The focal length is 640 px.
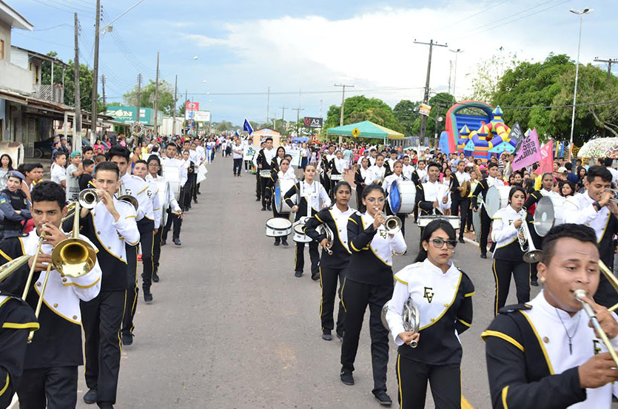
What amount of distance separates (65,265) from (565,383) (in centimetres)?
276

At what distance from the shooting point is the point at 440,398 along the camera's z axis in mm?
4277

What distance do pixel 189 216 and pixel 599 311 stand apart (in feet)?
51.7

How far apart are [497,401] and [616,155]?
27317mm

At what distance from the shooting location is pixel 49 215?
400cm

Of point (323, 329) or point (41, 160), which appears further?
point (41, 160)

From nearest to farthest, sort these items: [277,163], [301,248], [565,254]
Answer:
[565,254]
[301,248]
[277,163]

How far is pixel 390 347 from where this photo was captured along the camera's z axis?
738 cm

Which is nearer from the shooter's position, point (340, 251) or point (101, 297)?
point (101, 297)

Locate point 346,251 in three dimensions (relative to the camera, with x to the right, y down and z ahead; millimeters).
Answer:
(411, 526, 7109)

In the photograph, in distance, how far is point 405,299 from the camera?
4.50m

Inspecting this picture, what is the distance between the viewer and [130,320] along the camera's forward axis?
702 cm

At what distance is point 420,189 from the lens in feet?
41.7

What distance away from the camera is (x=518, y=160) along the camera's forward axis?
1661 centimetres

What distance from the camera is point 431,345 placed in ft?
14.3

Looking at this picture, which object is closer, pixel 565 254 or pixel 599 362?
pixel 599 362

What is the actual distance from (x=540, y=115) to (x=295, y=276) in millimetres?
38498

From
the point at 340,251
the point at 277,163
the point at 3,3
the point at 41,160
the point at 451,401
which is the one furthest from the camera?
the point at 41,160

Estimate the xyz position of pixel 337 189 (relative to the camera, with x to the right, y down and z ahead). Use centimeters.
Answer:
(31, -17, 716)

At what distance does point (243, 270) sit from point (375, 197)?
5.47 meters

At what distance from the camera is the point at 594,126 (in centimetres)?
4303

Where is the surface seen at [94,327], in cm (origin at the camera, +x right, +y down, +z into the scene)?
(-180, 103, 536)

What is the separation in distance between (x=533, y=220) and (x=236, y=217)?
1070 cm
